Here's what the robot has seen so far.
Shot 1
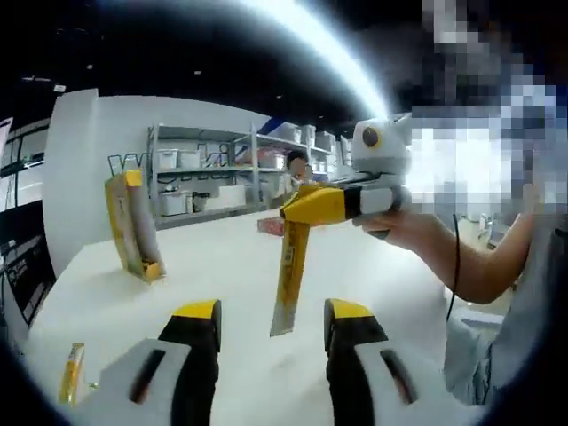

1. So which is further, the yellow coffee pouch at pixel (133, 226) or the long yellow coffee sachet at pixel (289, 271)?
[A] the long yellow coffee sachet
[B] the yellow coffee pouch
[B] the yellow coffee pouch
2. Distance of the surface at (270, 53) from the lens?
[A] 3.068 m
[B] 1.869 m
[B] 1.869 m
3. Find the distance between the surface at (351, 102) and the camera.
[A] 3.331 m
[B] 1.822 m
[A] 3.331 m
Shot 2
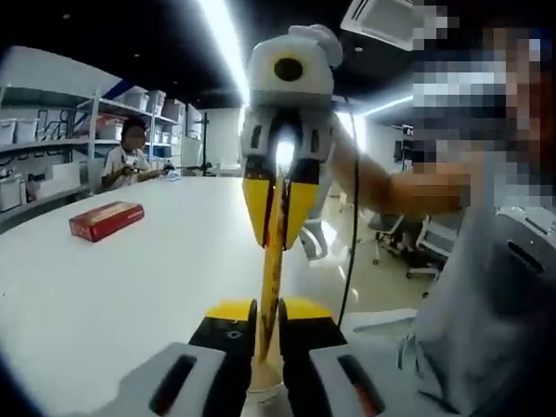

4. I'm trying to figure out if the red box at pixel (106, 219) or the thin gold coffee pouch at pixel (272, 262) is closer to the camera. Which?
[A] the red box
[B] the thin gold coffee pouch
[B] the thin gold coffee pouch
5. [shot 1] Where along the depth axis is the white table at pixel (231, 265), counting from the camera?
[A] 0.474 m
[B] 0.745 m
[A] 0.474 m
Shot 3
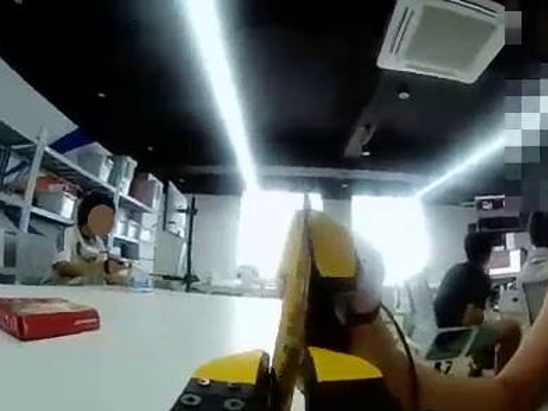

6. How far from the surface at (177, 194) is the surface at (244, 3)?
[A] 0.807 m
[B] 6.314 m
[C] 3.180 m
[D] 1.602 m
[D] 1.602 m
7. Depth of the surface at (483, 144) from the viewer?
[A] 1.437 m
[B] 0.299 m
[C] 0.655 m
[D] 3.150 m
[D] 3.150 m
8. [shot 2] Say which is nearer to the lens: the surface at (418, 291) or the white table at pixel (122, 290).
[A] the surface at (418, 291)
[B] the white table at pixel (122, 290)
[B] the white table at pixel (122, 290)
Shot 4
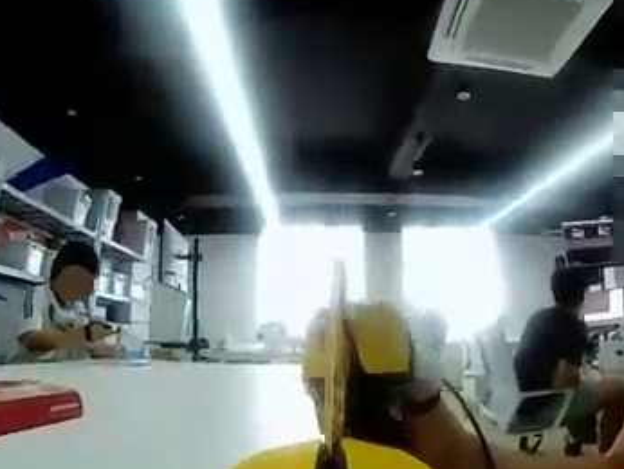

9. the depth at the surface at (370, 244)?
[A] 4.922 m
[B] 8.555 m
[A] 4.922 m
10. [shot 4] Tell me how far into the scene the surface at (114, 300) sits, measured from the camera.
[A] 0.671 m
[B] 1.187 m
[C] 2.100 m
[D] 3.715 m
[D] 3.715 m
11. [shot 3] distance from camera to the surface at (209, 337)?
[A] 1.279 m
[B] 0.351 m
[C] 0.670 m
[C] 0.670 m
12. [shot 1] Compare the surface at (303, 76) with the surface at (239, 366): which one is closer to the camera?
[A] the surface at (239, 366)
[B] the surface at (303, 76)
[A] the surface at (239, 366)
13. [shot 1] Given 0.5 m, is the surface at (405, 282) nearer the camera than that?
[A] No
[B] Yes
[B] Yes
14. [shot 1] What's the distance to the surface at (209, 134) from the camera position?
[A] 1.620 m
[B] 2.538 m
[B] 2.538 m
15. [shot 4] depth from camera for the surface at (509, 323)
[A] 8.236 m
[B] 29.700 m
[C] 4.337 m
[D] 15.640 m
[C] 4.337 m
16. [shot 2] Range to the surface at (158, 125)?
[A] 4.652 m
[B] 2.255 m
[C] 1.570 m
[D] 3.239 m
[D] 3.239 m
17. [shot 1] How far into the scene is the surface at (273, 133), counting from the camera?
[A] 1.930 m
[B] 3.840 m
[B] 3.840 m
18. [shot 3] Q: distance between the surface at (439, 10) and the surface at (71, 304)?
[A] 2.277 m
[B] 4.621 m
[A] 2.277 m
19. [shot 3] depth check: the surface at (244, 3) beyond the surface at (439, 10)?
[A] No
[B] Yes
[B] Yes
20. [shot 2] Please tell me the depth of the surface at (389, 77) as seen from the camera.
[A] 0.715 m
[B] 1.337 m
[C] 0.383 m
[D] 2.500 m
[D] 2.500 m
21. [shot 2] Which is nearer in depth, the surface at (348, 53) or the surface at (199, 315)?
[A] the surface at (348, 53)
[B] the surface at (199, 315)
[B] the surface at (199, 315)
